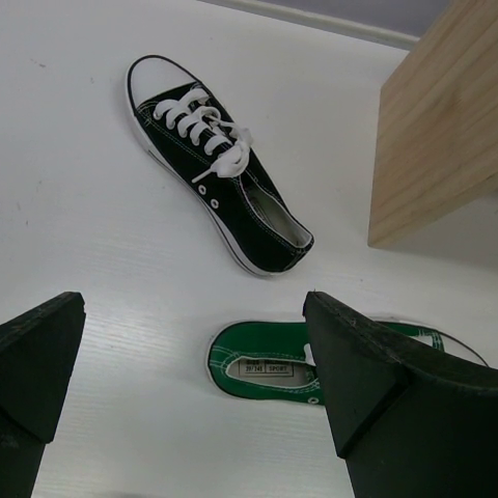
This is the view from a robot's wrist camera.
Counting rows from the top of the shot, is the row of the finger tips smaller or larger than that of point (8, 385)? Smaller
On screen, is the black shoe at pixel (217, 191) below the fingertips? Nope
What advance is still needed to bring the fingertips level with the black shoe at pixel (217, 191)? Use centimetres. 18.3
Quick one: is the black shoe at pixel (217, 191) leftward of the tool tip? Nope
